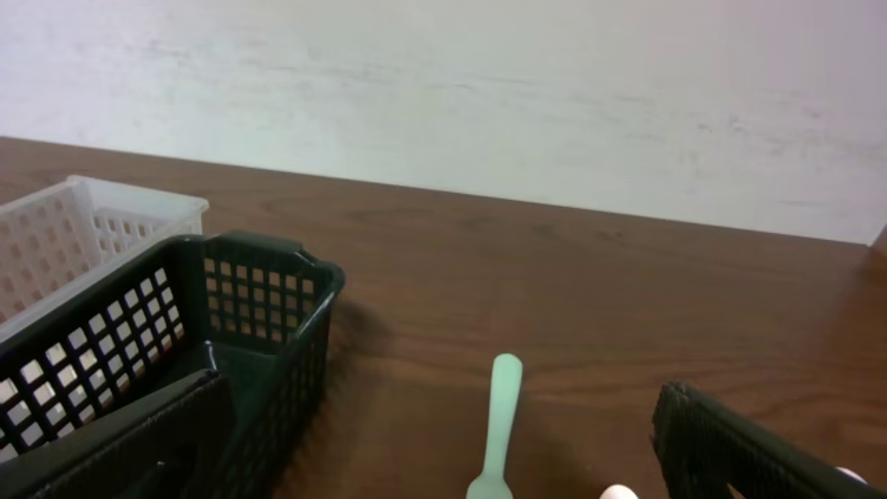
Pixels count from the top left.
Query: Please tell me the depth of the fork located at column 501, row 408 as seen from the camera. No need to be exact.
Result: 12 in
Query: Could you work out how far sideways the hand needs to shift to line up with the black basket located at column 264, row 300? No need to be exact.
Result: left by 5 in
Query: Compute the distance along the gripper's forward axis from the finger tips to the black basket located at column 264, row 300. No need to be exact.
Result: 8 in
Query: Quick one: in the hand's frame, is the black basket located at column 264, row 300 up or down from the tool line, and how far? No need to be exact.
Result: down by 4 in
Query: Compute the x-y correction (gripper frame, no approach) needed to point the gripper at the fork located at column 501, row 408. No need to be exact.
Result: right by 2 in, down by 6 in
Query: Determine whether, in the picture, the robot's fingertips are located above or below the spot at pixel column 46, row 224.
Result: below
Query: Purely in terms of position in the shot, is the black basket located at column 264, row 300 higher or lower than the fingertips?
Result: higher
